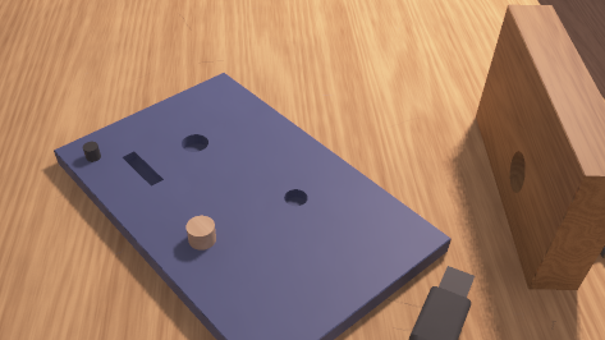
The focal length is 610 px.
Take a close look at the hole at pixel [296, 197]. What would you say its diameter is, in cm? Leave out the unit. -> 1.3
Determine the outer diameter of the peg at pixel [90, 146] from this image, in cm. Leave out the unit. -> 0.9
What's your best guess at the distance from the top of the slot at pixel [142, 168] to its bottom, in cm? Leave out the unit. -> 0.7
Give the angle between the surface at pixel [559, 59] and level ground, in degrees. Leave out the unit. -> 0
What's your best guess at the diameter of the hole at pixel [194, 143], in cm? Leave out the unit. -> 1.7
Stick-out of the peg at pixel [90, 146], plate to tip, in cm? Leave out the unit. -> 0.8
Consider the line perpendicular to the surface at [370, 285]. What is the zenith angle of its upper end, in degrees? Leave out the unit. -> 0
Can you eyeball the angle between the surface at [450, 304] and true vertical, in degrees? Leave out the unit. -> 90
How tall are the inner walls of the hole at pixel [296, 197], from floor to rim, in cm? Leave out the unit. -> 0.6
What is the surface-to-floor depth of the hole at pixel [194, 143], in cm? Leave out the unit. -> 0.7
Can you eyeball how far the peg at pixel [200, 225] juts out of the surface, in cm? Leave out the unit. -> 1.1
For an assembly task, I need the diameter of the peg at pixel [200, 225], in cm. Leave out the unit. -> 1.5
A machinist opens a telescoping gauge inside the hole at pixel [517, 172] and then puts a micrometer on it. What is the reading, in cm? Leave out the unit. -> 2.3
